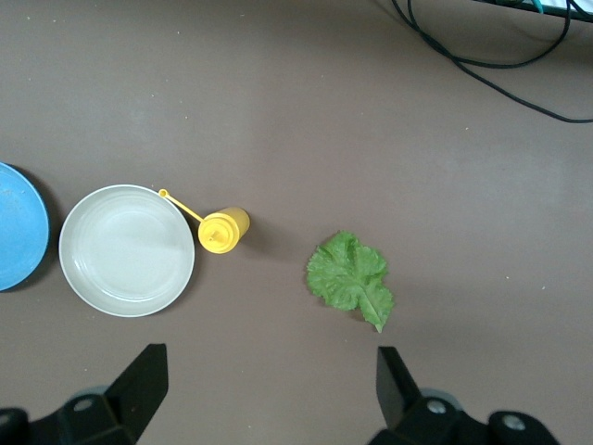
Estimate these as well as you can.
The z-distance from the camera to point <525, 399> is 60cm.
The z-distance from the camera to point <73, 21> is 52cm.
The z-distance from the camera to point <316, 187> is 56cm.
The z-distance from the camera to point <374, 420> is 60cm.
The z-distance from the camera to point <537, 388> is 60cm.
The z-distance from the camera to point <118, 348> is 57cm.
